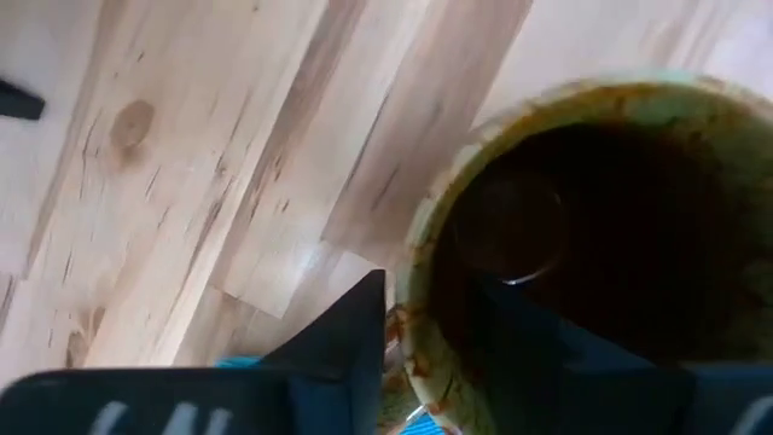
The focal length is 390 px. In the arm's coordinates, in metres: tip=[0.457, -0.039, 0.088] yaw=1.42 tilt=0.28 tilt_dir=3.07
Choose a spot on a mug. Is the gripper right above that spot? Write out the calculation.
Mug: pixel (713, 114)
Going straight down, the gripper lands at: (430, 285)
Offset right in the picture ≈ 0.060 m
Offset up in the picture ≈ 0.044 m
Picture right, in the arm's axes = (cos(yaw), sin(yaw)) = (cos(1.42), sin(1.42)) = (0.150, 0.989)
Picture up, in the arm's axes = (-sin(yaw), cos(yaw)) = (-0.989, 0.150)
Move = offset right · picture right + offset up · picture up = 0.060 · (0.150, 0.989) + 0.044 · (-0.989, 0.150) = (-0.035, 0.066) m
New position = tip + move = (0.457, -0.039) + (-0.035, 0.066) = (0.422, 0.027) m
Distance to move = √((-0.035)² + 0.066²) = 0.075 m
Lined up (within 0.02 m)? 0.075 ≥ 0.02, so no
